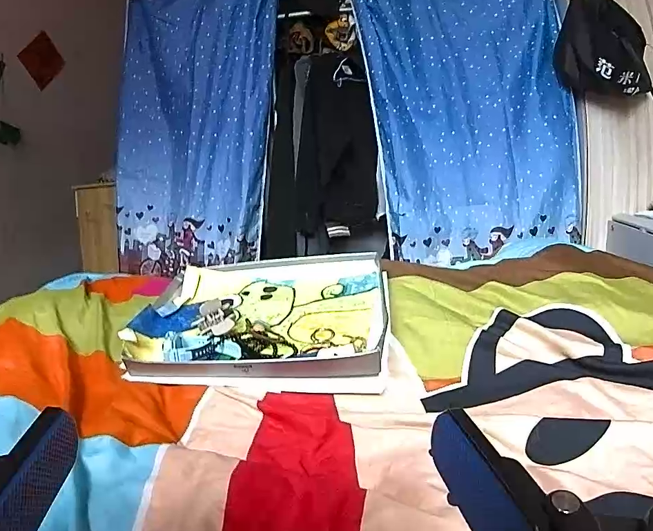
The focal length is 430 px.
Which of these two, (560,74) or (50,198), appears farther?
(50,198)

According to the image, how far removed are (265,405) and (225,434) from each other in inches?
2.32

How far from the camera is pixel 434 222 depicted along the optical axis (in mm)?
1304

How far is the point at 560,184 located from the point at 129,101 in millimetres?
1530

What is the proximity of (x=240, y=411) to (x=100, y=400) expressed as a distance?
0.589ft

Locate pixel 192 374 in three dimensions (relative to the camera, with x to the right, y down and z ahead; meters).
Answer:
(-0.169, 0.140, 0.510)

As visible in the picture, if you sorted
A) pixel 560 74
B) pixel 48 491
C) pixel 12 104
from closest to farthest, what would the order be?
1. pixel 48 491
2. pixel 560 74
3. pixel 12 104

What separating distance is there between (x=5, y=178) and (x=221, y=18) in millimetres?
1645

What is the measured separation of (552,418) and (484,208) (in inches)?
38.26

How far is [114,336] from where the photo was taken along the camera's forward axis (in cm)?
63.1

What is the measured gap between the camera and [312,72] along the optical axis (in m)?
1.317

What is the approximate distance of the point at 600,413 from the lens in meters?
0.393

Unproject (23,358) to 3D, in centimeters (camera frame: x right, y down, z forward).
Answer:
(-44.5, 13.6, 50.2)

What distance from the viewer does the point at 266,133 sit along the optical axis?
1.337 metres

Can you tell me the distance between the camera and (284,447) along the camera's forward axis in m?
0.418

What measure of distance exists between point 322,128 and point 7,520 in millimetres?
1376

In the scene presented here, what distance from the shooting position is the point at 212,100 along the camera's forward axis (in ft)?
4.407

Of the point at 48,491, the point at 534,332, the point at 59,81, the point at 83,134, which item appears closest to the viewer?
the point at 48,491

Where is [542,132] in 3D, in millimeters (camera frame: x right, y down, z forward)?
(670, -405, 1132)

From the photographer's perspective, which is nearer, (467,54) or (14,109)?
(467,54)

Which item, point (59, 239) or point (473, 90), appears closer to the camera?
point (473, 90)

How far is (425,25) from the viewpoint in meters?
1.189

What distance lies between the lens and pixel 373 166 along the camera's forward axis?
1.422 metres
